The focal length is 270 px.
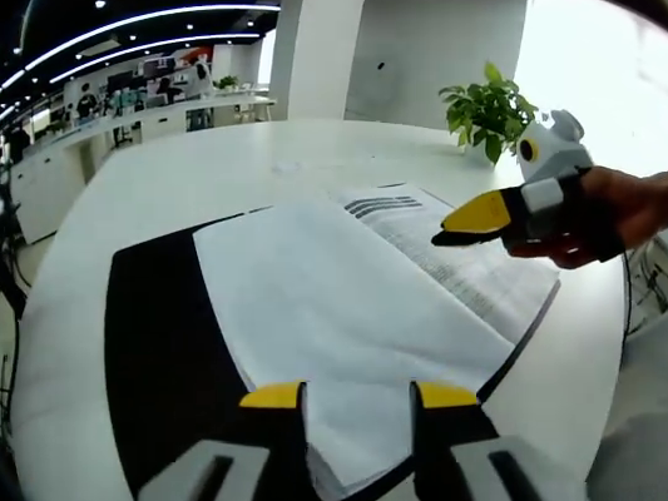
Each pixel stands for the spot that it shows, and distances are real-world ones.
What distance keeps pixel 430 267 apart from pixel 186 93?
4.636 meters

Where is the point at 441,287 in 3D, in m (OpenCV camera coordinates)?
(0.100, 0.034, 0.231)

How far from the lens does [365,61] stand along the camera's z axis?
285.9 cm

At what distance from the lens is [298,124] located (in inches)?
35.00

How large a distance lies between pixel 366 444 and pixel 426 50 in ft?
10.729

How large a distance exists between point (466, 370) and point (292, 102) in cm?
286.8

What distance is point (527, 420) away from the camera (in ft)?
0.415

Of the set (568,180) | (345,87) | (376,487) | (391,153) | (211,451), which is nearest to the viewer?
(211,451)

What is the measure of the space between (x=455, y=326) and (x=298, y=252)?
0.162m

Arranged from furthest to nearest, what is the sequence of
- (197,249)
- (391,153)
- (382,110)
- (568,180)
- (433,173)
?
1. (382,110)
2. (391,153)
3. (433,173)
4. (197,249)
5. (568,180)

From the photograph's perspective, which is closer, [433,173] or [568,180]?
[568,180]

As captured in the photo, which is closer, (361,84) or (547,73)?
(547,73)

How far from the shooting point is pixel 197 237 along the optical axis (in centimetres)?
27.4

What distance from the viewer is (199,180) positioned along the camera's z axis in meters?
0.411

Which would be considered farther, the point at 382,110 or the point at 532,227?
the point at 382,110

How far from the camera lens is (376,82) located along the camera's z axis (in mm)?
2847

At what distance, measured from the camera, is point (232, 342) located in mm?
174

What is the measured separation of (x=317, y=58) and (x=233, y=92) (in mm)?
2925

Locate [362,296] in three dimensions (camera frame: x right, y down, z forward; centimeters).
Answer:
(2.4, 3.8, 21.8)

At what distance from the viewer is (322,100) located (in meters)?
2.606

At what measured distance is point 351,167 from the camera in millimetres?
515

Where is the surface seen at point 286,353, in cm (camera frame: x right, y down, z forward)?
(-3.4, 7.1, 17.0)

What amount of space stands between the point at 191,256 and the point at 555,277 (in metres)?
0.437
